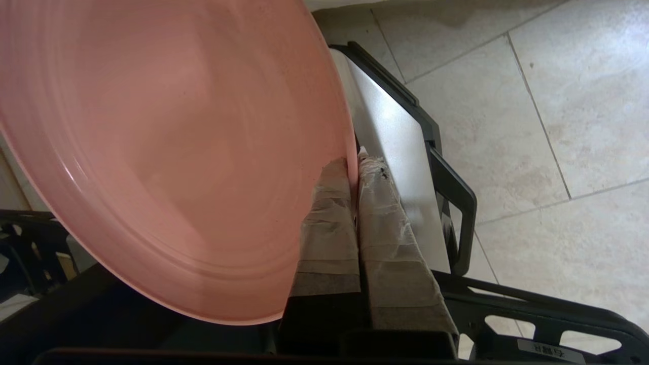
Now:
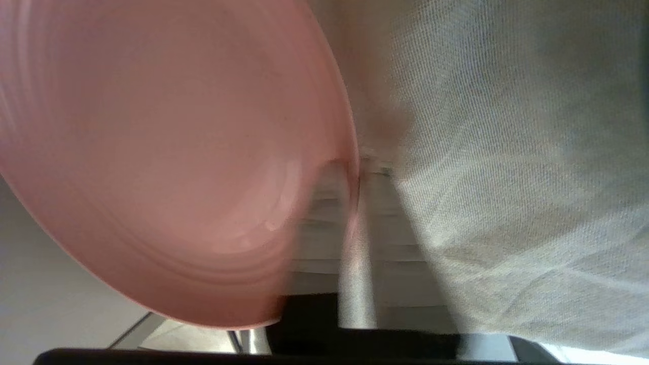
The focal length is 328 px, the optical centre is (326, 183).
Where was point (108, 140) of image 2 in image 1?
out of view
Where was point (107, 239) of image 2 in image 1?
out of view
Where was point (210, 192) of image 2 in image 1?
out of view
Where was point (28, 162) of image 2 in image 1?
out of view
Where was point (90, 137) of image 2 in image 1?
out of view
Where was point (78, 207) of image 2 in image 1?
out of view
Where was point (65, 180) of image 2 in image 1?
out of view
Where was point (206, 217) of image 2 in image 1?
out of view
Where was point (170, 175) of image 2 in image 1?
out of view
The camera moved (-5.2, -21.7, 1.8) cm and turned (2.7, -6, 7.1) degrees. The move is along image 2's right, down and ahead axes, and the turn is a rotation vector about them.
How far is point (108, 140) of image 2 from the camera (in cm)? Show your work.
In image 1: out of view, so can't triangulate
Depth by eye ≈ 18.3 cm
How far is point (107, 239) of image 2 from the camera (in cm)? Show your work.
In image 1: out of view, so can't triangulate
Depth by eye ≈ 19.4 cm
